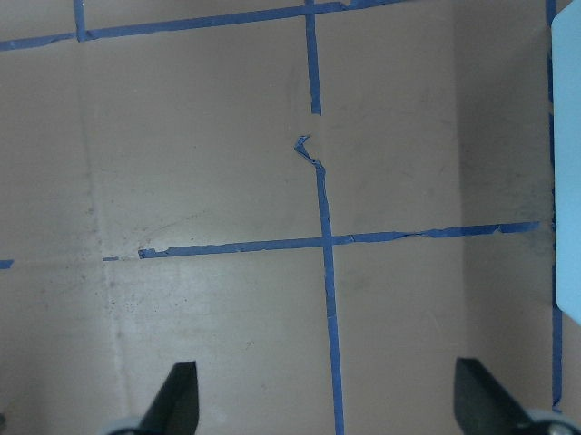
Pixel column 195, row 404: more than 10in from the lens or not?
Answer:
No.
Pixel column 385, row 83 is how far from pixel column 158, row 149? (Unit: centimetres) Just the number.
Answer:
24.9
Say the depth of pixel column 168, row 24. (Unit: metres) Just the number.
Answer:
0.437
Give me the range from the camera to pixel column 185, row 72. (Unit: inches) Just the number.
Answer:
17.4
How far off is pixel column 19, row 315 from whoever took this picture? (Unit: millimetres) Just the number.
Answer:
488
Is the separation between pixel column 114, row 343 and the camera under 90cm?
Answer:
Yes.
